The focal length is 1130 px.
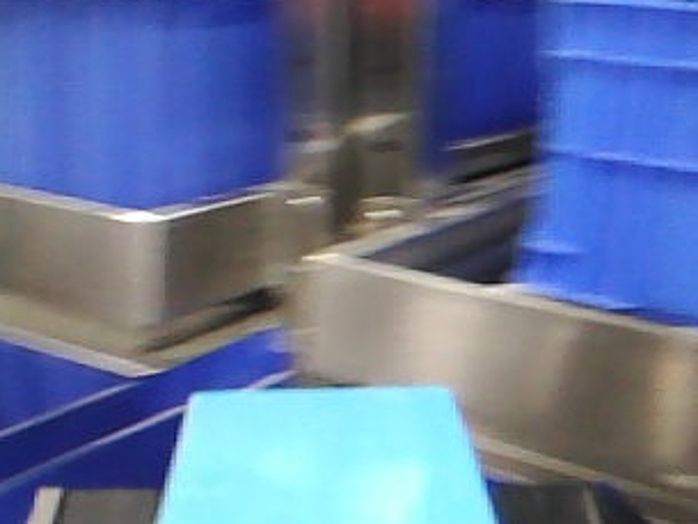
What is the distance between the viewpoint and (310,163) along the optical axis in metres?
0.75

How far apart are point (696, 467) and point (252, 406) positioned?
1.657 feet

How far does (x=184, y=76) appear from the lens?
2.384 feet

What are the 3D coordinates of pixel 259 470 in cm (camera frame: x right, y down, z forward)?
(-0.8, 1.9, 10.5)

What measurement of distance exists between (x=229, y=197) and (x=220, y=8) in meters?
0.13

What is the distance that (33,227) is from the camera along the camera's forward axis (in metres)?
0.76

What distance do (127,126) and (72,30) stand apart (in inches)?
2.98

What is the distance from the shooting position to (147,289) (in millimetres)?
721

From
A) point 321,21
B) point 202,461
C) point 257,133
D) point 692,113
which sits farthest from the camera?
point 257,133

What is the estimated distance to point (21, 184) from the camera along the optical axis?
0.78 meters

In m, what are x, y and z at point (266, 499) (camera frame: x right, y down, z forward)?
(-0.007, 0.021, 0.100)

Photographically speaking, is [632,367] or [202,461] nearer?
[202,461]

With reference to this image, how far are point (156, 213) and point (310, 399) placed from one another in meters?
0.62

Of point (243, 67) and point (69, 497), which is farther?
point (243, 67)

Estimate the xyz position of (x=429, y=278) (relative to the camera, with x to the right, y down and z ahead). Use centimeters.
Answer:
(4.6, 0.9, 64.3)

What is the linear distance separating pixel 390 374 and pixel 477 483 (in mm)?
558

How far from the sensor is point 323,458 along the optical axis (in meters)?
0.11

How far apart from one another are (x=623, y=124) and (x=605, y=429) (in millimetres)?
160

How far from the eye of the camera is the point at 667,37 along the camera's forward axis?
56.8 cm

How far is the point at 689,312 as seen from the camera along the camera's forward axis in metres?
0.59

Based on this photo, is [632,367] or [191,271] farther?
[191,271]

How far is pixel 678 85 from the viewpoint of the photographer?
1.881 feet

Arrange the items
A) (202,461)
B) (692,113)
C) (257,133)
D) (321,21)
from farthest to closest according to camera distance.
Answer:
(257,133) > (321,21) > (692,113) > (202,461)
